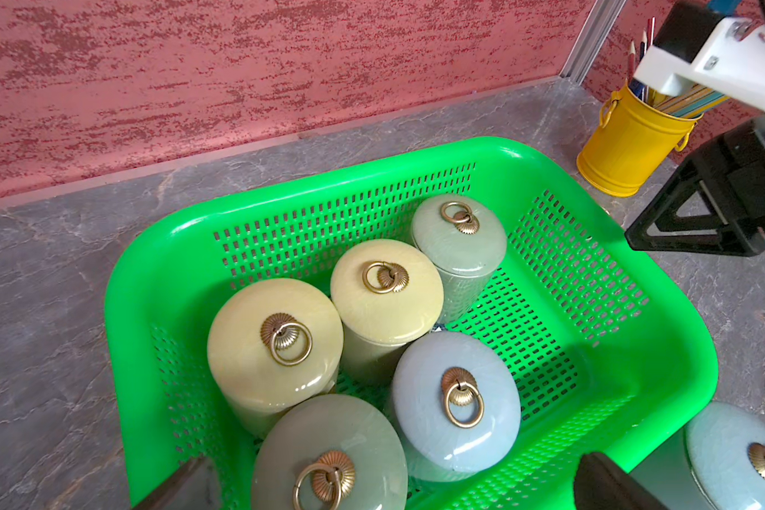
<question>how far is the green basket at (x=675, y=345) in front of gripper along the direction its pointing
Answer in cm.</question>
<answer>Around 16.1cm to go.</answer>
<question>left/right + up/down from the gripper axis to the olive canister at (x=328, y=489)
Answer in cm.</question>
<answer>Move the gripper 3.3cm to the left and 8.8cm down.</answer>
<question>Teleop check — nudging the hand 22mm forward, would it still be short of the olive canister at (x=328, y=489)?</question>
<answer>yes</answer>
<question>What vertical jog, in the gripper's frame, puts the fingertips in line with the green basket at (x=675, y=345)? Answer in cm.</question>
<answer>For the arm to point straight at the green basket at (x=675, y=345), its up/down shift in the tool frame is 9.2cm down.</answer>
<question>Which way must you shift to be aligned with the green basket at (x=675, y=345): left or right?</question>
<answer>I'd say right.</answer>
